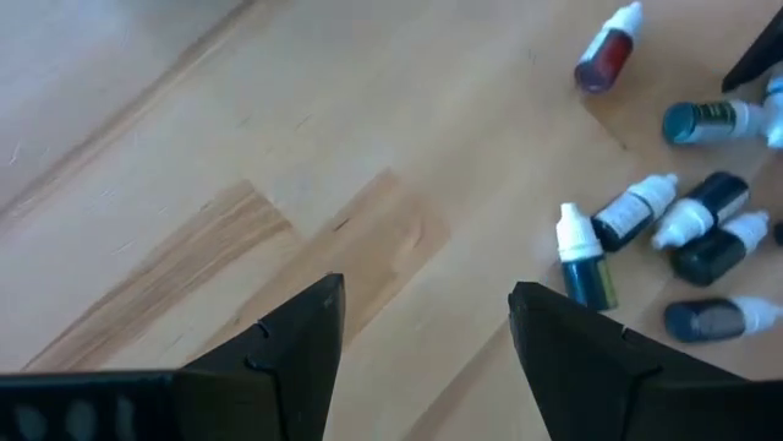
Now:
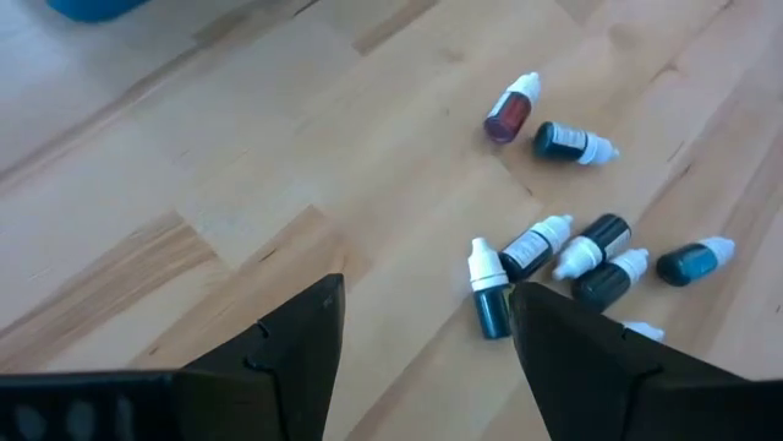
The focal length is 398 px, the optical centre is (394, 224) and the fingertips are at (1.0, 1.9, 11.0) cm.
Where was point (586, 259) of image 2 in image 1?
[693, 224]
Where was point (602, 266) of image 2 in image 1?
[712, 232]
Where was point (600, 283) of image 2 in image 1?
[708, 252]
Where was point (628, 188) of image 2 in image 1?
[744, 139]
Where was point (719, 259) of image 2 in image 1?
out of view
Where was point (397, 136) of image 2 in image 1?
[476, 89]
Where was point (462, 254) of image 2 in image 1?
[549, 219]
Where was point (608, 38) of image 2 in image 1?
out of view
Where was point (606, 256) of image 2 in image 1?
[718, 221]
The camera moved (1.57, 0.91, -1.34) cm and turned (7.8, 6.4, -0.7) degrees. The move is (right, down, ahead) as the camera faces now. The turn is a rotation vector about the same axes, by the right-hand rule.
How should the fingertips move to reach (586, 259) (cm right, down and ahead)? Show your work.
Match in image 1: (693, 224)
Lens distortion: small
Without the rotation = (693, 224) rotated by (-7.8, -6.4, 0.7) degrees = (631, 280)
Shift in x = 631 - 586 = 45 px
Pixels from centre = 631 - 394 = 237 px
Depth = (focal length * move right - pixels from centre * move ahead) / shift = (398 * 1.57 - 237 * (-1.34)) / 45 = (624.86 - (-317.58)) / 45 = 942.44 / 45 = 20.9 cm
Right of the camera = (x - centre x) * depth / focal length = (586 - 394) * 20.9 / 398 = 10.1 cm
Down from the camera = (y - centre y) * depth / focal length = (259 - 224) * 20.9 / 398 = 1.8 cm
Offset = (right, down, depth) - fingertips = (10.1, 1.8, 20.9) - (1.0, 1.9, 11.0) = (9.1, -0.1, 9.9) cm
Would closing now pinch that exact spot? no
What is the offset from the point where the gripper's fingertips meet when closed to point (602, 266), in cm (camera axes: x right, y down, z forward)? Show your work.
Match in image 1: (712, 232)
Lens distortion: small
Without the rotation = (712, 232) rotated by (-7.8, -6.4, 0.7) degrees = (648, 287)
Shift in x = 648 - 602 = 46 px
Pixels from centre = 648 - 394 = 254 px
Depth = (focal length * move right - pixels from centre * move ahead) / shift = (398 * 1.57 - 254 * (-1.34)) / 46 = (624.86 - (-340.36)) / 46 = 965.22 / 46 = 21.0 cm
Right of the camera = (x - centre x) * depth / focal length = (602 - 394) * 21.0 / 398 = 11.0 cm
Down from the camera = (y - centre y) * depth / focal length = (266 - 224) * 21.0 / 398 = 2.2 cm
Offset = (right, down, depth) - fingertips = (11.0, 2.2, 21.0) - (1.0, 1.9, 11.0) = (10.0, 0.3, 10.0) cm
Would closing now pinch that exact spot? no
